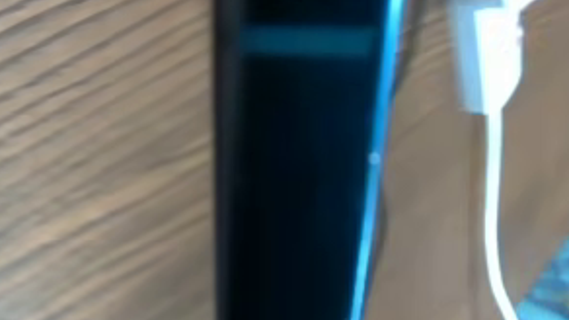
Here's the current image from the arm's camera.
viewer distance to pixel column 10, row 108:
0.221 m
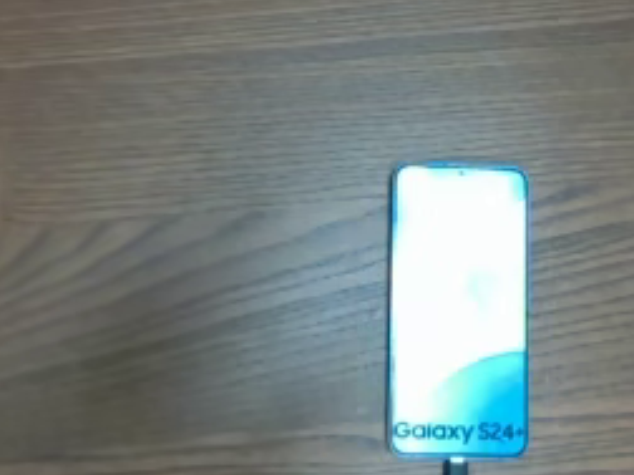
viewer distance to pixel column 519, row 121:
0.469 m
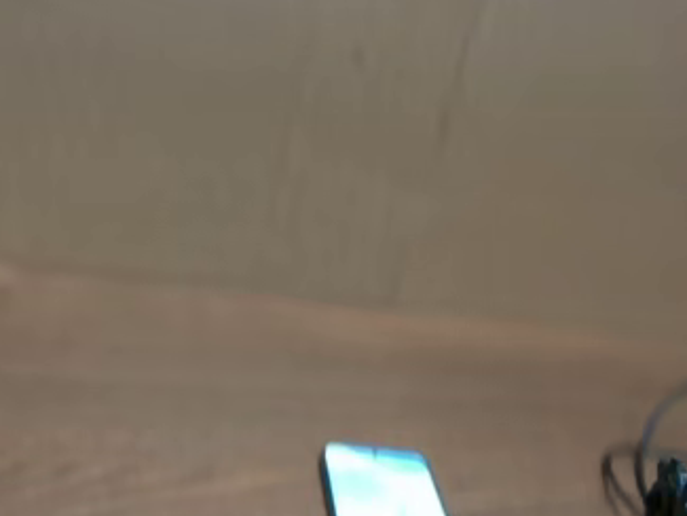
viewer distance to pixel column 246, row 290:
0.666 m
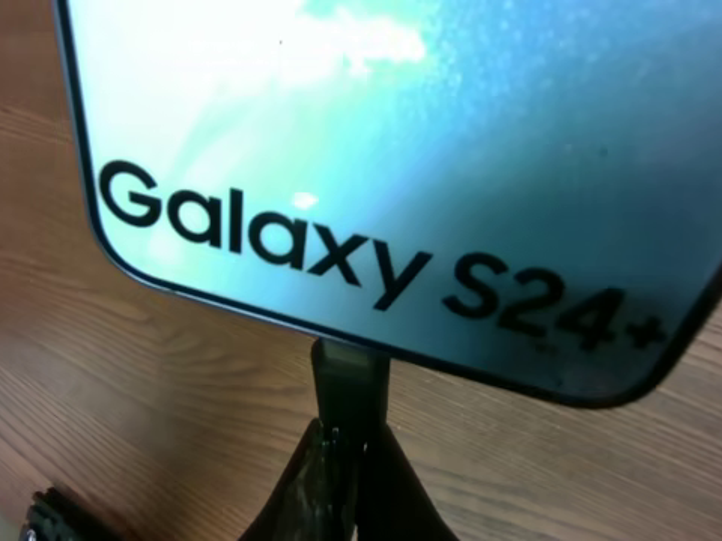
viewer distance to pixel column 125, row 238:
0.062 m
